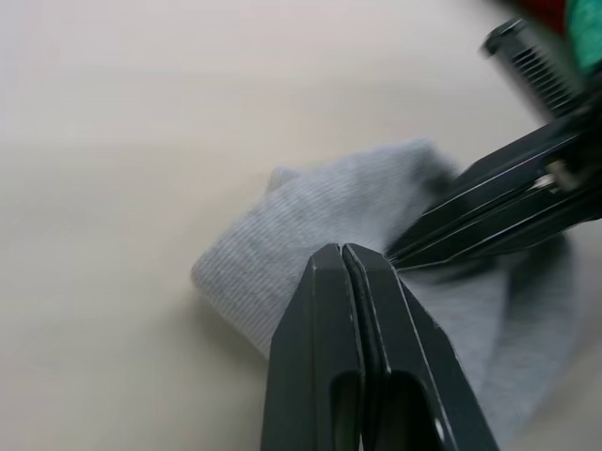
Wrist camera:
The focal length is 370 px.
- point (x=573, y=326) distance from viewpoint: 10.9cm
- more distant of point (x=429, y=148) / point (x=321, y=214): point (x=429, y=148)
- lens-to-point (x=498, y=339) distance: 10.4cm
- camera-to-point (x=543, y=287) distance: 10.9cm
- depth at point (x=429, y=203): 12.2cm
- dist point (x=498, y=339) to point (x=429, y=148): 6.5cm
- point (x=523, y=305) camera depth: 10.8cm
